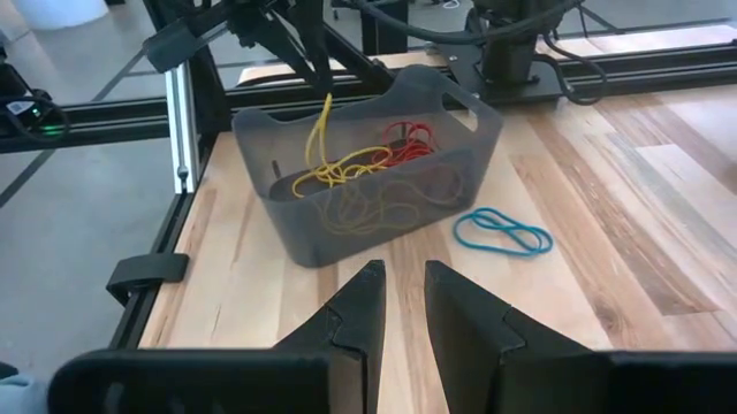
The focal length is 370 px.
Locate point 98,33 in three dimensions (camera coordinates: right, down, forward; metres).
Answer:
(-2.074, -1.337, 2.845)

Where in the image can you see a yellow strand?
(326, 110)

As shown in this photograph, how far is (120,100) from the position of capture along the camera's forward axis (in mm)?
479

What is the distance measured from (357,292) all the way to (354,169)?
304mm

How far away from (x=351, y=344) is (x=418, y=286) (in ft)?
0.751

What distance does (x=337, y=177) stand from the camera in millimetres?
368

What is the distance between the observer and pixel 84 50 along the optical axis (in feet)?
8.542

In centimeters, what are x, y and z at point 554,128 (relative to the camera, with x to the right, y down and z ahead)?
(20.8, -9.0, 42.0)

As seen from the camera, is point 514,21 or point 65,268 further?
point 65,268

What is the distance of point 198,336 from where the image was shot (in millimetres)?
263

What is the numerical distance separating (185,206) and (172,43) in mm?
170

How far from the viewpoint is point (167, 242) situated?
33.0cm

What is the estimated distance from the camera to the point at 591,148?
1.275 ft

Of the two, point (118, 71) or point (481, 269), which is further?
point (118, 71)

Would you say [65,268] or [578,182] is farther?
[65,268]

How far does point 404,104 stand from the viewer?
388 millimetres

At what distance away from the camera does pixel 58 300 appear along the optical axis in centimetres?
121.6

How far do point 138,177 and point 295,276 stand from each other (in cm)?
169.4
